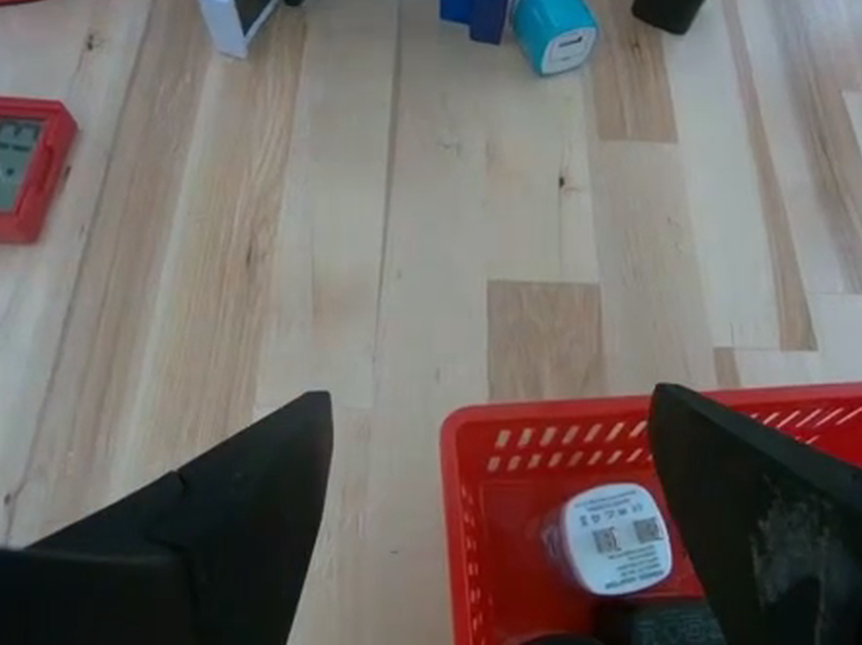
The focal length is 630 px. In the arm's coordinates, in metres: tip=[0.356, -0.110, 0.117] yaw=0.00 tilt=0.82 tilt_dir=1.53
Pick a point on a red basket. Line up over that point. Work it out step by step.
Red basket: pixel (535, 451)
Going straight down, the gripper lands at: (469, 490)
Gap right in the image ≈ 0.023 m
Gap up in the image ≈ 0.017 m
Image right, in the arm's axes = (cos(yaw), sin(yaw)) = (cos(0.00), sin(0.00)) = (1.000, 0.000)
Image up, in the arm's axes = (-sin(yaw), cos(yaw)) = (0.000, 1.000)
Move = gap right * image right + gap up * image up = 0.023 * (1.000, 0.000) + 0.017 * (0.000, 1.000) = (0.023, 0.017) m
Target = tip + move = (0.356, -0.110) + (0.023, 0.017) = (0.379, -0.093) m
Distance to move = sqrt(0.023^2 + 0.017^2) = 0.029 m
Lined up before moving (within 0.02 m)? 0.029 >= 0.02, so no
